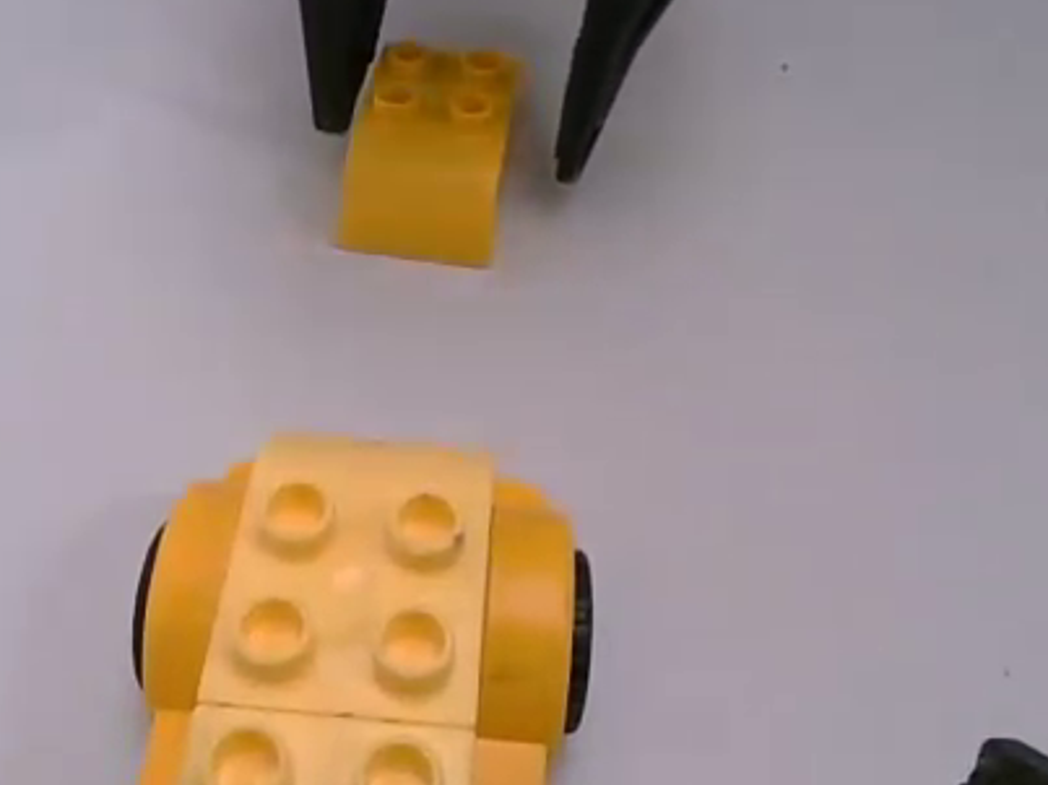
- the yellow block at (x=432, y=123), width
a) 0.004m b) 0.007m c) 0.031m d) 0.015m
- c) 0.031m
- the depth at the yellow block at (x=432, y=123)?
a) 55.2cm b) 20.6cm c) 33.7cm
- b) 20.6cm
